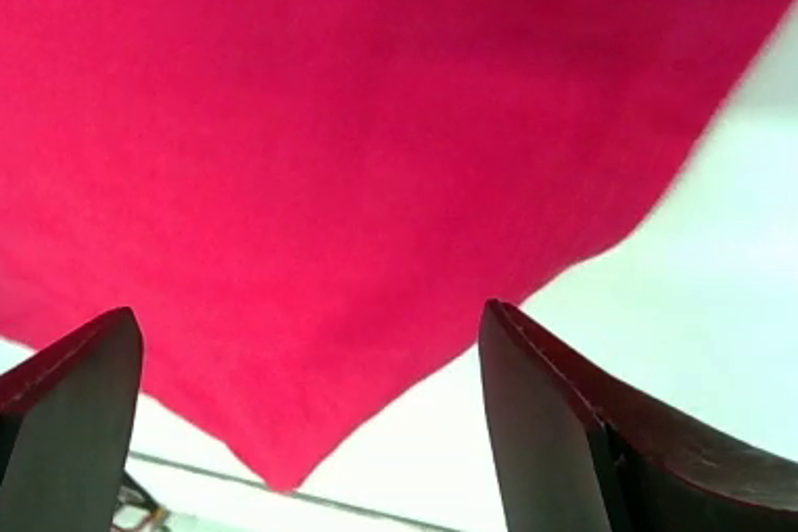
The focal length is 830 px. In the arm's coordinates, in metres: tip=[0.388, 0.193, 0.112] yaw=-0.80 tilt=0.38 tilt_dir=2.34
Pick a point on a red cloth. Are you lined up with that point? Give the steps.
Red cloth: pixel (285, 30)
Spot straight below the gripper: (439, 53)
Offset right in the image ~ -0.040 m
Offset up in the image ~ -0.003 m
Image right, in the arm's axes = (cos(yaw), sin(yaw)) = (cos(-0.80), sin(-0.80)) = (0.697, -0.717)
Image up, in the arm's axes = (-sin(yaw), cos(yaw)) = (0.717, 0.697)
Move = offset right * image right + offset up * image up = -0.040 * (0.697, -0.717) + (-0.003) * (0.717, 0.697) = (-0.030, 0.027) m
Goal = tip + move = (0.388, 0.193) + (-0.030, 0.027) = (0.358, 0.220) m
Length of the move = sqrt((-0.030)**2 + 0.027**2) = 0.040 m
Lined up (within 0.02 m)? 0.040 >= 0.02, so no
